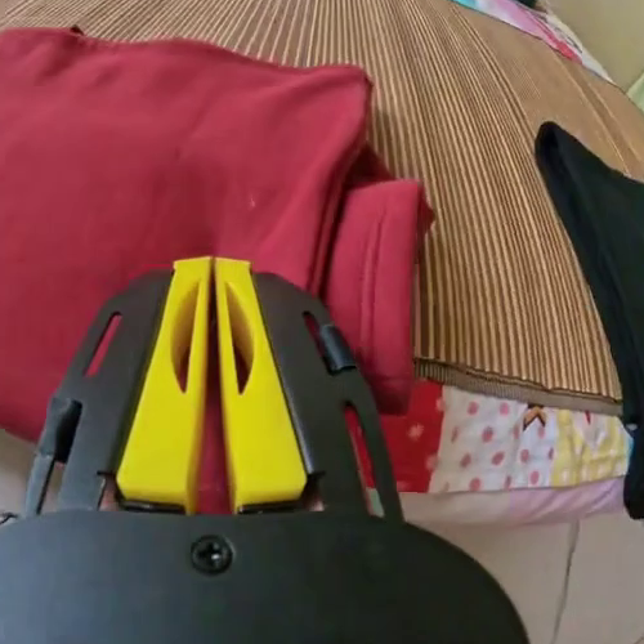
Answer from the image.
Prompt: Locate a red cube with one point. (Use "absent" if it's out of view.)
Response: absent

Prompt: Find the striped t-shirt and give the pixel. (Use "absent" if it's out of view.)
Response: absent

